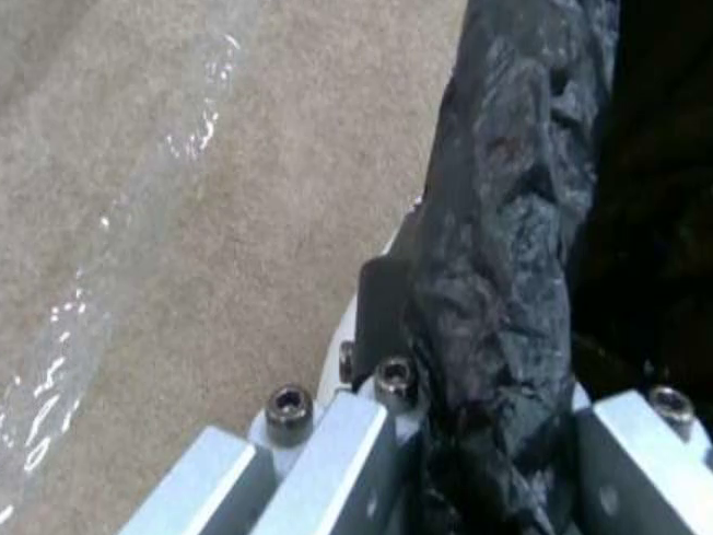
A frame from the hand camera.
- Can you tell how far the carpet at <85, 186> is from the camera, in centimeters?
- approx. 44.3 centimeters
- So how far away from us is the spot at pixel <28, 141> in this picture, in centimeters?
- approx. 45.1 centimeters
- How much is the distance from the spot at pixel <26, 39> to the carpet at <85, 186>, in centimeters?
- approx. 13.4 centimeters
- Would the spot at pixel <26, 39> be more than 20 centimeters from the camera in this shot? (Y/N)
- Y
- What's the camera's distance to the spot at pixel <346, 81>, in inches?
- approx. 20.1 inches
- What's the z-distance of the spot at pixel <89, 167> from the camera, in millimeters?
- approx. 449 millimeters
